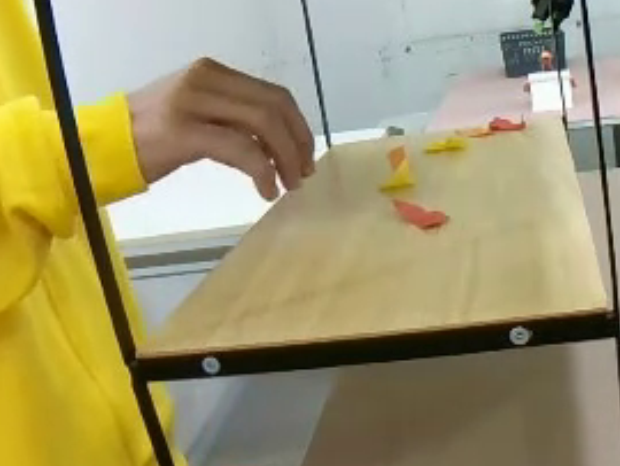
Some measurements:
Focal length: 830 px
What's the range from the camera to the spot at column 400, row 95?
Estimated at 357.9cm.
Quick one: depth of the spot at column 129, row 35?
232.9cm, roughly.
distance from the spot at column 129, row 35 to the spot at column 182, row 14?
Just about 40.3cm.
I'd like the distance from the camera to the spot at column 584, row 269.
I'd estimate 33.9cm.
